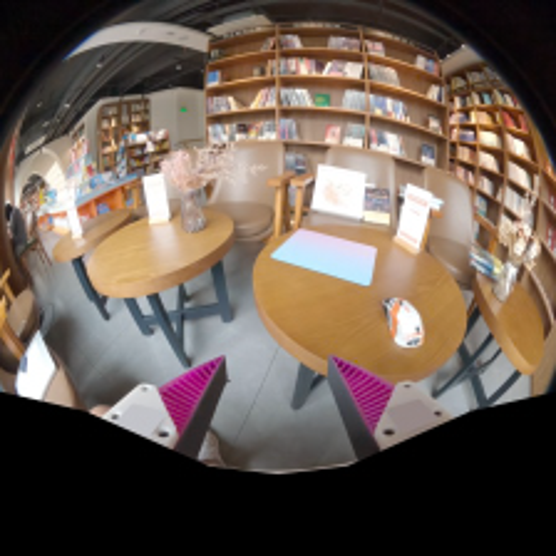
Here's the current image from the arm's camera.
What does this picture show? It shows a gripper in front of round wooden tables in a room lined with bookshelves, like a bookshop or reading café.
What's the distance to the round wooden table @ x=311, y=311 from the camera position? Measure in centimeters. Answer in JSON. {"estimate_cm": 41.5}
Quick one: depth of the small pale mouse @ x=403, y=321? Measure in centimeters. Answer in JSON. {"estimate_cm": 34.2}
Compute the norm of the vector from the white sign @ x=157, y=197 to the round wooden table @ x=311, y=311. Measure in centimeters. Answer in JSON. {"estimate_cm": 74.7}
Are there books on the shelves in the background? Yes, the wooden shelves hold many books.
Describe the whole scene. Several wooden tables with dark legs stand on a grey floor, with padded chairs around them. The nearest table holds a pastel blue and pink mat, a white and orange computer mouse and a white upright sign, while another has a vase of pale pink dried flowers. Tall wooden shelves full of books cover the walls behind.
In this image, which is closer: the white sign @ x=157, y=197 or the light blue mouse mat @ x=323, y=256? Answer in JSON. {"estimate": "light blue mouse mat"}
